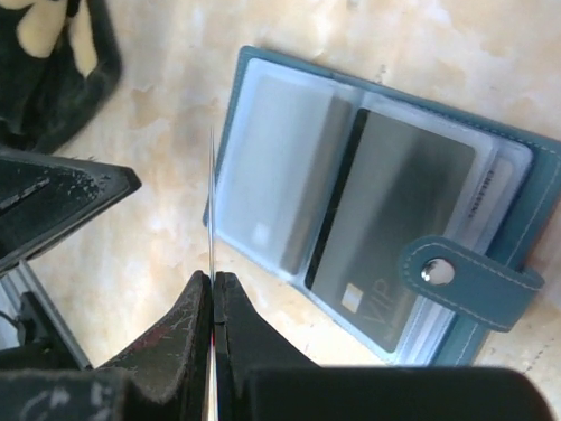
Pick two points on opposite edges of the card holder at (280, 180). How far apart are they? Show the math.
Actual size ≈ 15.2 cm
Edge pixels: (215, 170), (530, 268)
Apparent size = √((530 - 215)² + (268 - 170)²) = 330 px
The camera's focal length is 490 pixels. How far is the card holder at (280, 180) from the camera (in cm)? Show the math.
Depth = focal length × actual size / apparent size = 490 × 15.2 / 330 = 22.6 cm
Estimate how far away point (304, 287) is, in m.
0.23
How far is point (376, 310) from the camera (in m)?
0.20
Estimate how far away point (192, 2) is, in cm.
29.8
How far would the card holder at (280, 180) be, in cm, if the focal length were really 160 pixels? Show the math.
Depth = focal length × actual size / apparent size = 160 × 15.2 / 330 = 7.4 cm
